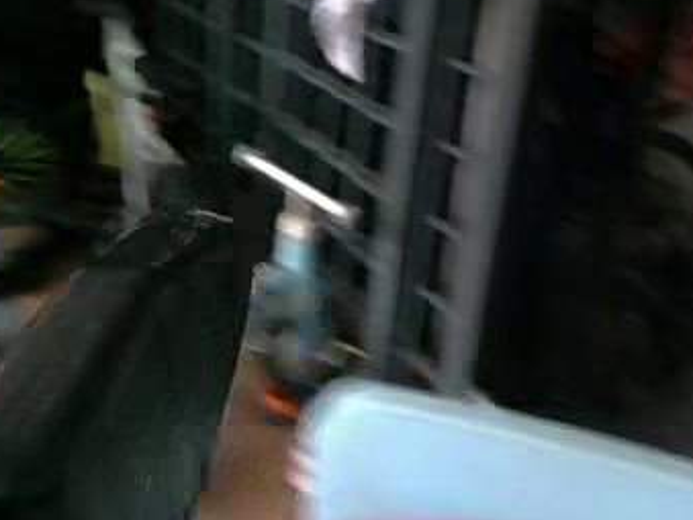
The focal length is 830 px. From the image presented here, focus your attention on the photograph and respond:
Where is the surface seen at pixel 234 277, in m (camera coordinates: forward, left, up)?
(0.093, 0.012, -0.002)

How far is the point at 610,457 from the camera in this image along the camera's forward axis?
1.685 ft

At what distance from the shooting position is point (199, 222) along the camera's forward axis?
0.09 metres

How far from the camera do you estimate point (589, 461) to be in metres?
0.51

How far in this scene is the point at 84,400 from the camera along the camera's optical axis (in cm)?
6.8

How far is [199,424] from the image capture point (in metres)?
0.09

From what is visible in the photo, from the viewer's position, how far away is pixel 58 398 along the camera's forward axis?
6.7 centimetres

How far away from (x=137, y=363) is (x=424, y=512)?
501 millimetres

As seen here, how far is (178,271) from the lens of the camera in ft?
0.26

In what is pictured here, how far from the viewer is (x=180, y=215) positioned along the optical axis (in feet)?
0.32

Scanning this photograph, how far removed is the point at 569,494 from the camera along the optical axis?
0.51 meters

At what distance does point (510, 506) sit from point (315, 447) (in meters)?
0.13

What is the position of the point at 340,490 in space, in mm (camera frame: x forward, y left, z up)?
(563, 2, -149)

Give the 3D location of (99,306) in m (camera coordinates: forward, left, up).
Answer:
(0.075, 0.021, -0.004)
